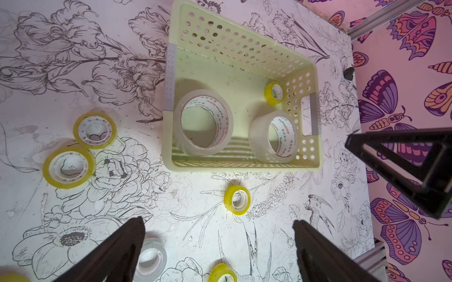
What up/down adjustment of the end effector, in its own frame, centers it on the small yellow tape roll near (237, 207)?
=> down by 15.3 cm
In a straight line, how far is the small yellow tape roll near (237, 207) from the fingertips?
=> 21.6 cm
